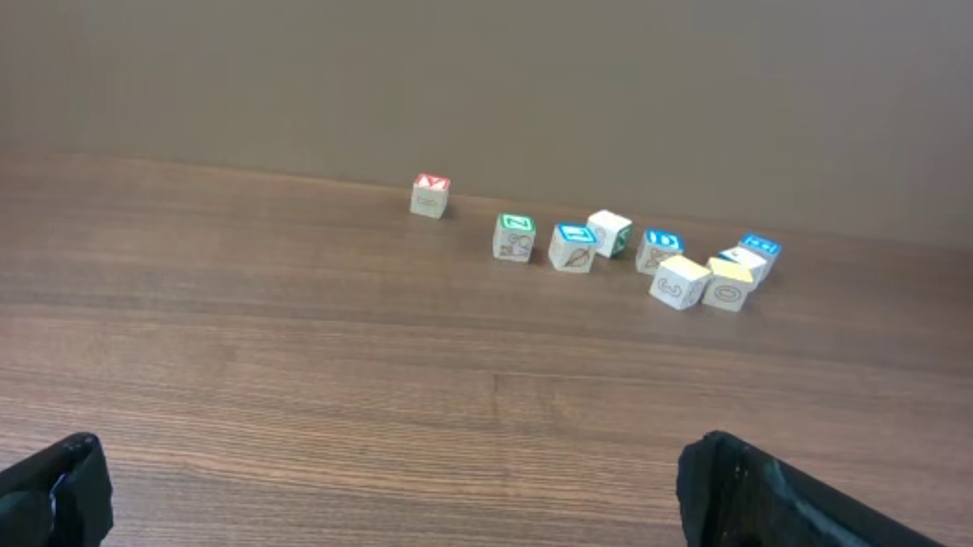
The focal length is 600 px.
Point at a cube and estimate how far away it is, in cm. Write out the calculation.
Position in the image: (682, 277)
Endpoints: (656, 271), (701, 293)
Span in pixels = √((701 - 656)² + (293 - 271)²) = 50 px
Real span ≈ 3.8 cm
Depth = focal length · real span / span in pixels = 600 · 3.8 / 50 = 45.6 cm
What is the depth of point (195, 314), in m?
0.403
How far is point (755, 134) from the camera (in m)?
0.600
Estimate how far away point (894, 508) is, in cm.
32.6
